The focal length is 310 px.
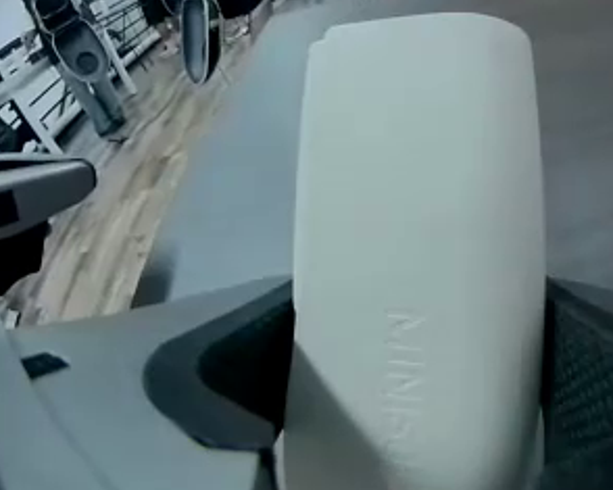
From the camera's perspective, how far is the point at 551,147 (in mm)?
166

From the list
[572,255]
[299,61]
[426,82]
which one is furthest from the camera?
[299,61]

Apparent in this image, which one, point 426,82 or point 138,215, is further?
point 138,215

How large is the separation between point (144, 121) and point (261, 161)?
2.699m

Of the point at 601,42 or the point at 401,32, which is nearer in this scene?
the point at 401,32

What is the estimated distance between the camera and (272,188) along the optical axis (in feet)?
0.813

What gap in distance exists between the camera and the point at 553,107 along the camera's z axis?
0.591ft

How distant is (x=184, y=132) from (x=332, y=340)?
2318 millimetres

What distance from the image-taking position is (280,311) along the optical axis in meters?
0.082

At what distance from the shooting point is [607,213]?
128 millimetres

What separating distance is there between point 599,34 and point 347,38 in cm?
39.1

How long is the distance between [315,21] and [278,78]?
0.708ft

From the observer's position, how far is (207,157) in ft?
1.004

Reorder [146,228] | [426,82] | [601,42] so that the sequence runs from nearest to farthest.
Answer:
[426,82], [601,42], [146,228]

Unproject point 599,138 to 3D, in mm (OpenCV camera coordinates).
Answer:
(202, -61, 149)

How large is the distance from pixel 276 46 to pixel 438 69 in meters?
0.478

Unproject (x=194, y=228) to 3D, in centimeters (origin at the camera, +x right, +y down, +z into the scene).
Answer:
(-8.4, -1.0, 25.5)

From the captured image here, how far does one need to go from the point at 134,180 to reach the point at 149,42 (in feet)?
10.005

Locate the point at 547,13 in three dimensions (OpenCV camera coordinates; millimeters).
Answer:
(313, -301, 260)

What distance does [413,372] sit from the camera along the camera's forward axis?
0.236 feet

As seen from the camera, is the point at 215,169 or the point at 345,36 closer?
the point at 345,36

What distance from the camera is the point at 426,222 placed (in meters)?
0.063

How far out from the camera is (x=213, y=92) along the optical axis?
7.767 feet
